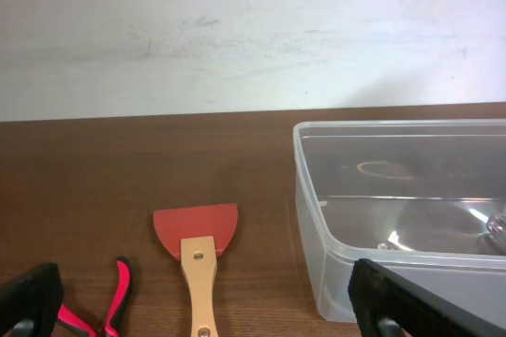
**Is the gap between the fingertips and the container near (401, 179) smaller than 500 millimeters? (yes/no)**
Yes.

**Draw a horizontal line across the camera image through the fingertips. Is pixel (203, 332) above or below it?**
Below.

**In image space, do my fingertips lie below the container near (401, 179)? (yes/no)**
Yes.

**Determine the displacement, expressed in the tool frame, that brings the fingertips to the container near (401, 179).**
220 millimeters right, 89 millimeters down and 232 millimeters forward.

